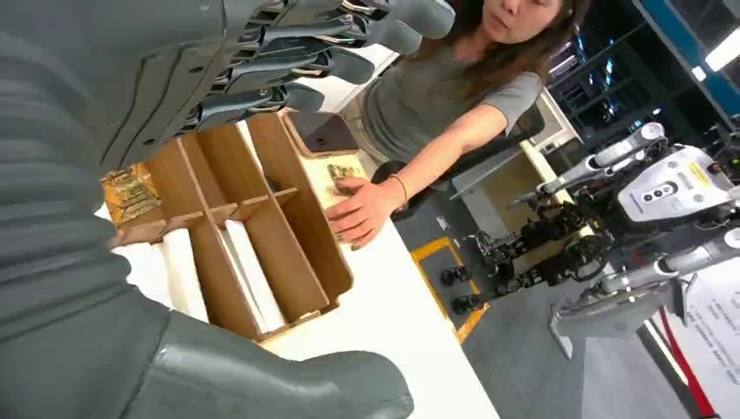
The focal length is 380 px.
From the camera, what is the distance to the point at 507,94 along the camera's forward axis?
671mm

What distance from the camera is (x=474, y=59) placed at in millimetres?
673

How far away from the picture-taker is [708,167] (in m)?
1.42

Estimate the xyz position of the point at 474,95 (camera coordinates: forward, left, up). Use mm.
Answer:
(708, -186, 220)

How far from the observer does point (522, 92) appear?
679 millimetres

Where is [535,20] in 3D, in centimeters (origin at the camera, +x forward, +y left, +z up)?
(58.5, -25.1, 30.2)

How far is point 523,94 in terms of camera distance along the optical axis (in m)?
0.68

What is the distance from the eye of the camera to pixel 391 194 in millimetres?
557

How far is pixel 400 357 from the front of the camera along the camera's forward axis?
0.51 meters

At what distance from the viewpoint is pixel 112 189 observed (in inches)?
11.26

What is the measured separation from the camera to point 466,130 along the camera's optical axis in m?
0.63

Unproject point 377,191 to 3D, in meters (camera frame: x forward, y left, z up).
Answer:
(0.547, -0.001, 0.029)
